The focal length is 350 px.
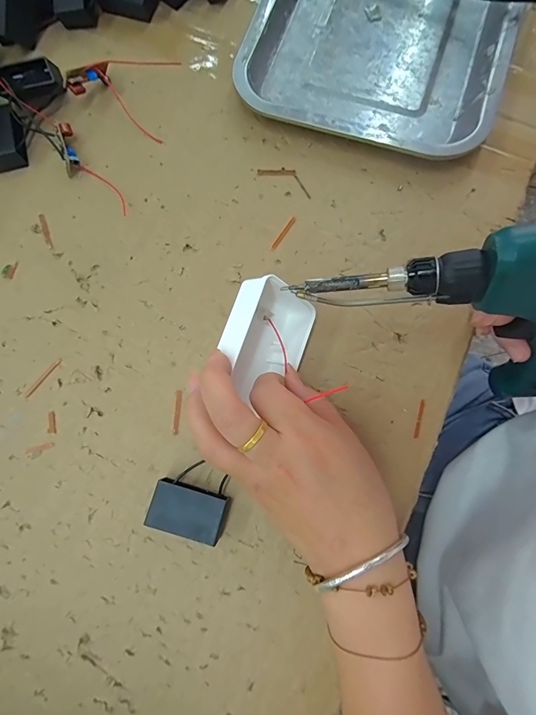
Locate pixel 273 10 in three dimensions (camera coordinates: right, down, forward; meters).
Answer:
(0.004, -0.303, 0.307)

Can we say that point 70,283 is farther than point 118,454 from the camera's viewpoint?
Yes

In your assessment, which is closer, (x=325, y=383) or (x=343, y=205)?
(x=325, y=383)

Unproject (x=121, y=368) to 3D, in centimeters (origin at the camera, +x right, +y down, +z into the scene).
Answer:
(-10.8, 0.9, 26.0)

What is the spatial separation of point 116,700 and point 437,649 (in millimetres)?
226

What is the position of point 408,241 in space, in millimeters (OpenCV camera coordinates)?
(110, -91, 274)

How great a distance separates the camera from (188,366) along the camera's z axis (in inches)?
10.20

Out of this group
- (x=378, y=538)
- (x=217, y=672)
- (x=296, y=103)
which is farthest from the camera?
(x=296, y=103)

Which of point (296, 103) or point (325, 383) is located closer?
point (325, 383)

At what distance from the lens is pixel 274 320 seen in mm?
250

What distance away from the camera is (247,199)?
28.5 cm

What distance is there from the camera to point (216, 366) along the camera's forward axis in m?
0.192

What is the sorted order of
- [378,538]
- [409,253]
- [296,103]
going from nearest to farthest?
[378,538]
[409,253]
[296,103]

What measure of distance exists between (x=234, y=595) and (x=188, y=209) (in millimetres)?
283

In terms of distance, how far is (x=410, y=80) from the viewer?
0.989 ft

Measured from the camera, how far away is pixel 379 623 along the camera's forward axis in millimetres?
181

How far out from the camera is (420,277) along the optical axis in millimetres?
180

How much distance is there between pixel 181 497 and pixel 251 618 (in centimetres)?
8.9

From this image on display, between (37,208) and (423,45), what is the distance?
1.180 ft

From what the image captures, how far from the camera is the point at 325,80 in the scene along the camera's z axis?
0.995 ft

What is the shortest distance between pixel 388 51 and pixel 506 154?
0.448 ft

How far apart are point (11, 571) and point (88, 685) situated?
3.41 inches

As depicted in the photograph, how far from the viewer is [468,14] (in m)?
0.312
